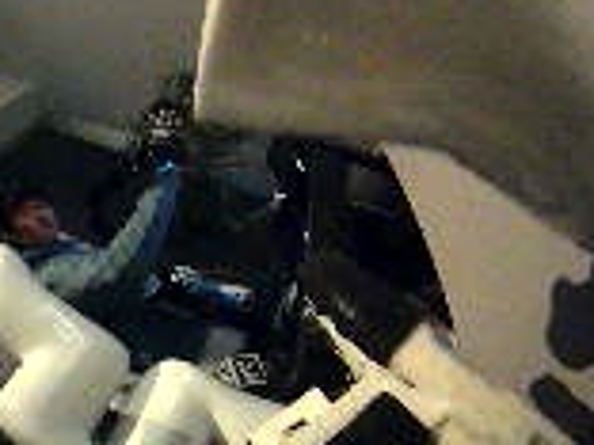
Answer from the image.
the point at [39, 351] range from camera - 0.196 m.
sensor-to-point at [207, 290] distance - 0.763 m.
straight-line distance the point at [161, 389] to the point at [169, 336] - 0.552 m.
